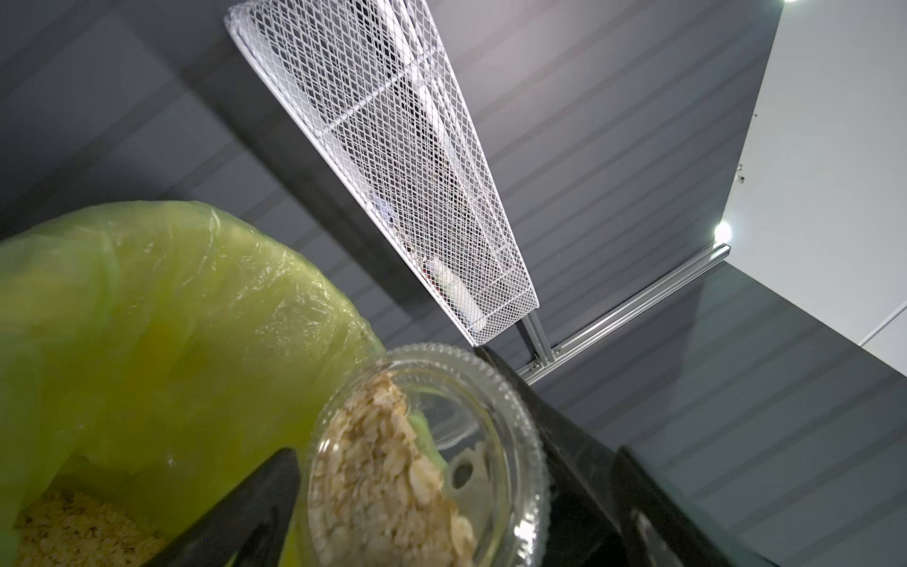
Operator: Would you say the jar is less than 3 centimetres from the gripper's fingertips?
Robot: Yes
